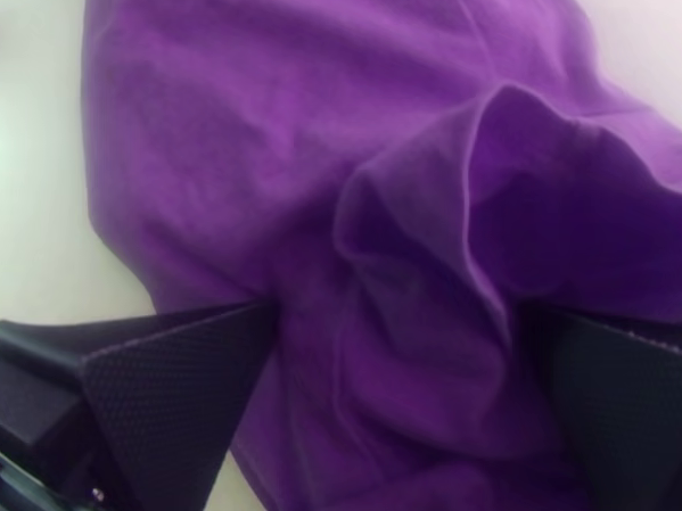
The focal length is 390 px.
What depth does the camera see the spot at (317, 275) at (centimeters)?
8.9 cm from the camera.
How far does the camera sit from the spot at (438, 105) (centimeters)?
Maybe 8.2 cm.
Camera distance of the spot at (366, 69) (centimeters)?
It's 8.4 cm away.
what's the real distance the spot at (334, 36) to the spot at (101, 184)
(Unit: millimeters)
Somewhere around 77 mm.
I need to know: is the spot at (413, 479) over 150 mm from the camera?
No.
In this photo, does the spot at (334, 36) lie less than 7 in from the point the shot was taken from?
Yes.
